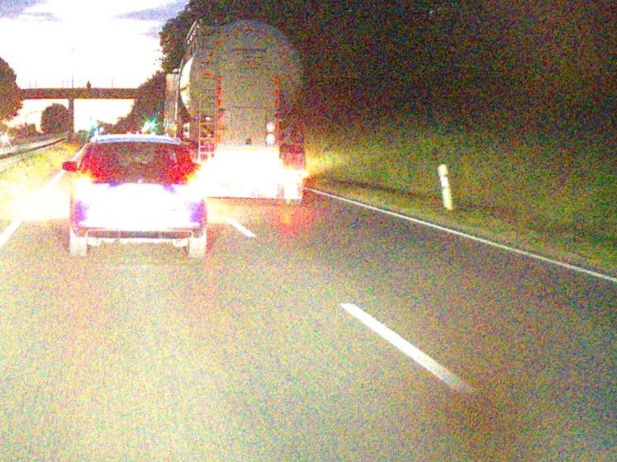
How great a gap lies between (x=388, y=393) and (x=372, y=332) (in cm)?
246

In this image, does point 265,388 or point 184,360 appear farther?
point 184,360

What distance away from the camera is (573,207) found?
82.8ft

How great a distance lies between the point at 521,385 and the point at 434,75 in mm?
62365

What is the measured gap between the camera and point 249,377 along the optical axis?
339 inches

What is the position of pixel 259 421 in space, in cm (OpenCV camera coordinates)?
(-26, 97, 722)

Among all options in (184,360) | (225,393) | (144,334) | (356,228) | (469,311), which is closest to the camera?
(225,393)

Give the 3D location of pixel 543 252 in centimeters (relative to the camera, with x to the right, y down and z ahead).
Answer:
(311, 25, 1848)

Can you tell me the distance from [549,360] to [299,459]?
11.8ft

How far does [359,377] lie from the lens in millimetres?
8679

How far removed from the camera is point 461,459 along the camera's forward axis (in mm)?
6633

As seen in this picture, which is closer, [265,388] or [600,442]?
[600,442]

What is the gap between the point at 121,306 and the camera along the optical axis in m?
11.8

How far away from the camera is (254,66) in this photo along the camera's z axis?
91.2 ft

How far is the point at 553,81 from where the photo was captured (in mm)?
48369

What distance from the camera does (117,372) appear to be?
857 cm

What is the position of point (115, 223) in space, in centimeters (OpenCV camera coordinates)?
(-215, -6, 1479)

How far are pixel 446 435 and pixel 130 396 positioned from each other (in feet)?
6.07

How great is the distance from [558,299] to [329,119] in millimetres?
51203

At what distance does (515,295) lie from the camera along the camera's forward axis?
13397 mm

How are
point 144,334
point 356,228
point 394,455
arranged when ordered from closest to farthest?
point 394,455 < point 144,334 < point 356,228

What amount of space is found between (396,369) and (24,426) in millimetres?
2925

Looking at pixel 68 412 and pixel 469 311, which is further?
pixel 469 311
